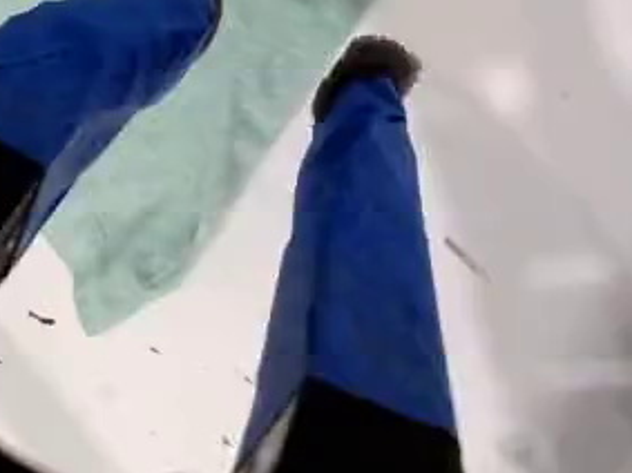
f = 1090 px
Determine whether point column 530, row 119 is located at a distance greater than 70 centimetres from the camera.
a: No
b: Yes
=> a
Could you estimate how far point column 152, row 349 is from the camera?
a: 36.1 centimetres
b: 24.8 centimetres
c: 76.7 centimetres
d: 52.6 centimetres
=> a
Guess how far point column 300, row 81 is from the lens.
a: 28.9 centimetres
b: 54.1 centimetres
=> a
